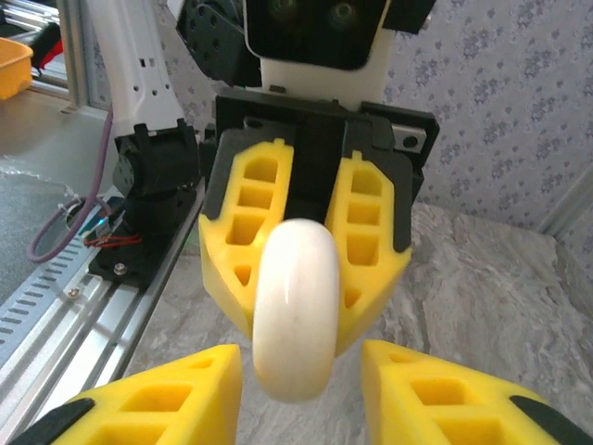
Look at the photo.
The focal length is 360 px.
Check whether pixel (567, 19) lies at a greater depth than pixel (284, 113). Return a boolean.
True

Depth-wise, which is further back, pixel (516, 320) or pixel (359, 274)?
Pixel (516, 320)

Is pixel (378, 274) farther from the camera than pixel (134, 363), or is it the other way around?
Pixel (134, 363)

